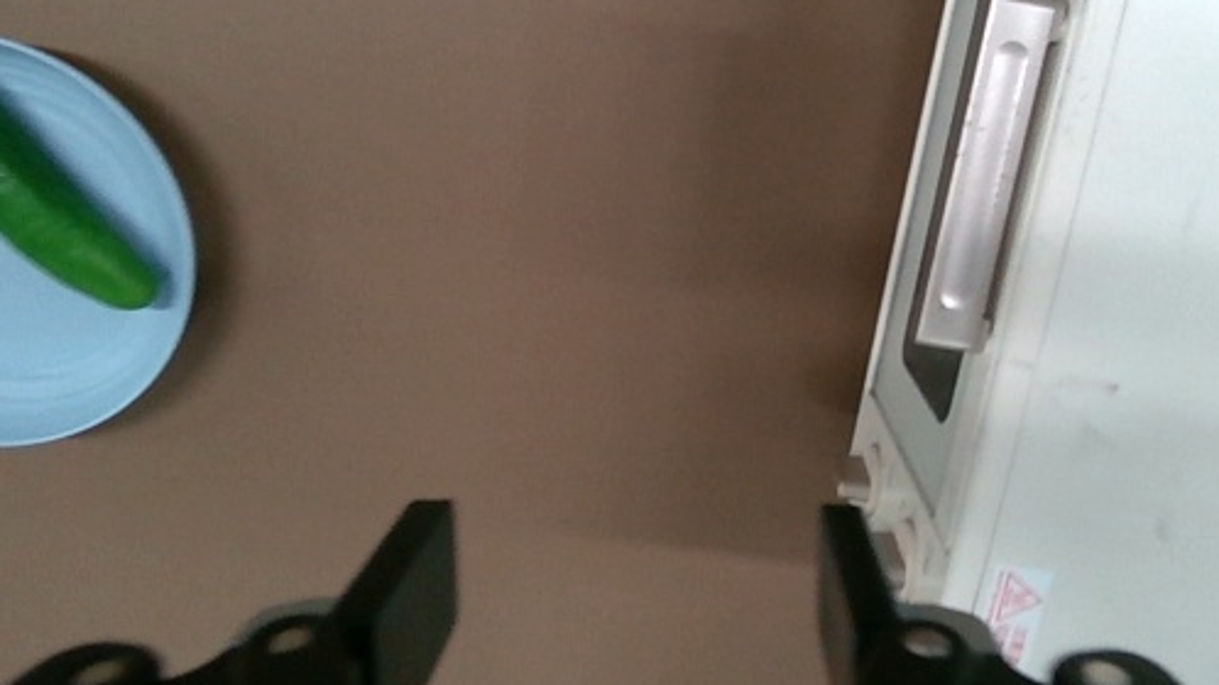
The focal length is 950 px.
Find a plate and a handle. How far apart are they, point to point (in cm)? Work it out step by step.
Plate: at (28, 360), depth ≈ 52.9 cm
Handle: at (1024, 20), depth ≈ 33.2 cm
Difference across the image ≈ 52.0 cm
Depth difference = 52.9 − 33.2 = 19.7 cm
Straight-line distance = √(difference across the image² + depth difference²) = √(52.0² + 19.7²) = 55.6 cm
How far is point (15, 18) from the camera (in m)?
0.496
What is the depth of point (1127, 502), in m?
0.353
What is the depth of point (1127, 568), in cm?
35.9
